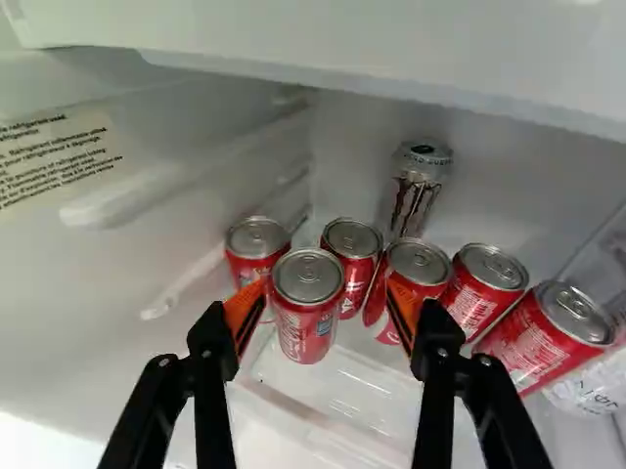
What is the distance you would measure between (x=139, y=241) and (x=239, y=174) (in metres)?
0.097

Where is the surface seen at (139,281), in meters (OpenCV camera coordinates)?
(-0.119, 0.024, 0.150)

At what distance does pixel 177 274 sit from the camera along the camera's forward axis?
17.7cm

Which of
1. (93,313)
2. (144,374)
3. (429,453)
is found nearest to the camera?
(429,453)

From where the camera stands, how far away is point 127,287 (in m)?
0.144

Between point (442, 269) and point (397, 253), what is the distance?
0.036 metres

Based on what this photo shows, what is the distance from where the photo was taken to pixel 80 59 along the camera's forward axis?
0.106 meters

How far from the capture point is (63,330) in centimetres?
11.7

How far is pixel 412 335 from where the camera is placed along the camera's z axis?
5.31 inches

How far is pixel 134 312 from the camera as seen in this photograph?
154 millimetres

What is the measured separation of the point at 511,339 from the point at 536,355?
18mm

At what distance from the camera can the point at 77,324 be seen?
123 mm

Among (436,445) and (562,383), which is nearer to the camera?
(436,445)

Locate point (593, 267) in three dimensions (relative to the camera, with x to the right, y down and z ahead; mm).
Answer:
(319, 27, 269)

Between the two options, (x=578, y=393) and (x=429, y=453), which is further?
(x=578, y=393)

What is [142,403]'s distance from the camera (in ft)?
0.309

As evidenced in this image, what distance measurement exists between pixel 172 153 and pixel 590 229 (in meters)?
0.436

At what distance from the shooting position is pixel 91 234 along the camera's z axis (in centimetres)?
11.8

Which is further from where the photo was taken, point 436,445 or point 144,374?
point 144,374

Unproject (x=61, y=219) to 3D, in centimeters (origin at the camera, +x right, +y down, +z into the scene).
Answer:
(-12.1, -1.2, 10.4)

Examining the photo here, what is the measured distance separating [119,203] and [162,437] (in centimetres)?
11.6

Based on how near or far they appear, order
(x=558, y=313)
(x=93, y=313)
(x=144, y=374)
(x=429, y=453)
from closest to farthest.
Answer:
(x=429, y=453) < (x=144, y=374) < (x=93, y=313) < (x=558, y=313)

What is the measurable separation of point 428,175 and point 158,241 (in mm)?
246
